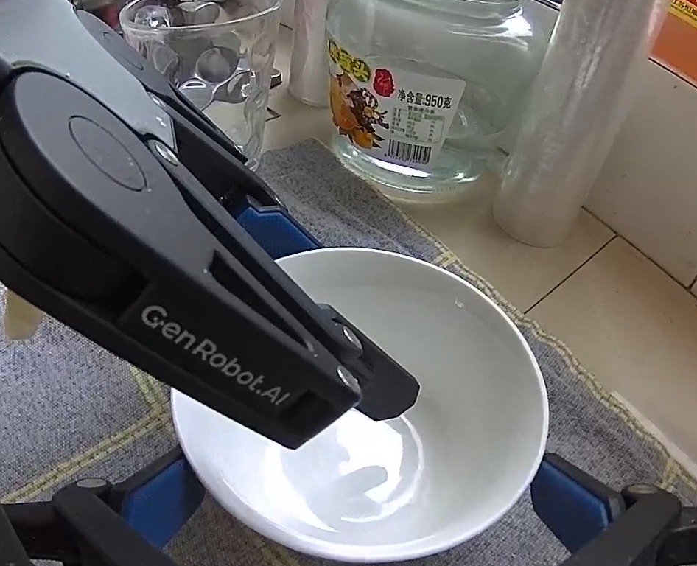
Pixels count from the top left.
Operator: which is deeper pixel (528, 411) or pixel (651, 467)
Robot: pixel (651, 467)
Operator: Assess if pixel (130, 191) is at a larger distance from the camera than pixel (678, 180).
Robot: no
Operator: I want to know how far pixel (679, 557) is from the camera. Use cm.
Robot: 7.0 centimeters
Operator: I need the actual distance from pixel (340, 97) to pixel (368, 16), not the on-screen one. Use cm.
Robot: 4.8 centimeters
